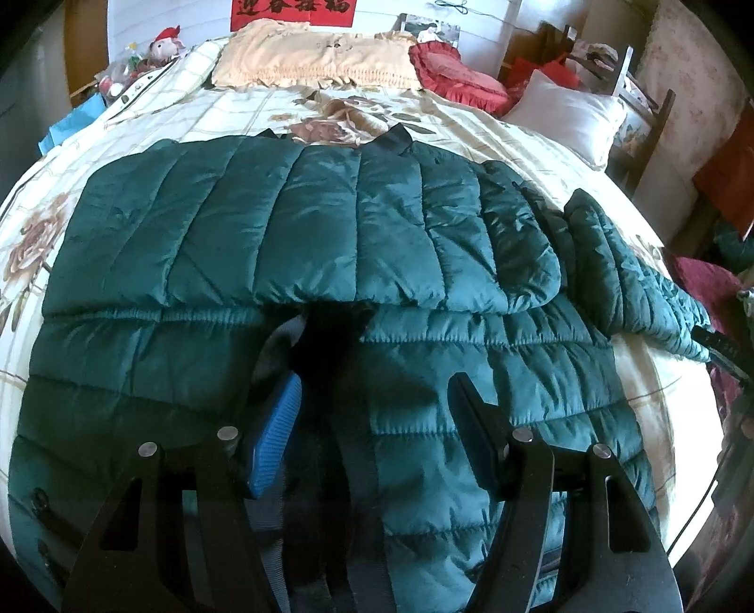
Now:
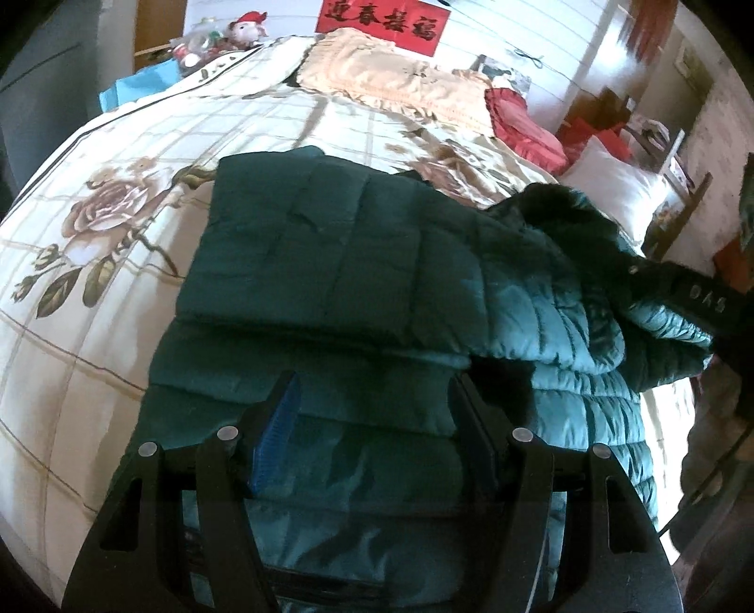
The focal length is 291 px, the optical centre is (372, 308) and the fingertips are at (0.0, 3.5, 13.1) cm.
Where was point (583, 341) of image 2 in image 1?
[483, 269]
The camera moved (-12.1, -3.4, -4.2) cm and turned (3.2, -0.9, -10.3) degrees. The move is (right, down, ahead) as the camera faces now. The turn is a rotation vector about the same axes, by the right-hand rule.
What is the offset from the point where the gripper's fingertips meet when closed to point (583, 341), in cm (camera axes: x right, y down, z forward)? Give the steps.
Same point in image 1: (483, 269)
Lens distortion: too large to triangulate
Estimated depth ≈ 21.1 cm
Right of the camera ≈ 19.0 cm
Down from the camera ≈ 3.0 cm
From the fingertips = (right, down, depth) - fingertips = (19.0, 3.0, 21.1) - (0.0, 3.5, 13.1) = (19.0, -0.5, 8.0) cm
Would closing now pinch that exact spot? no
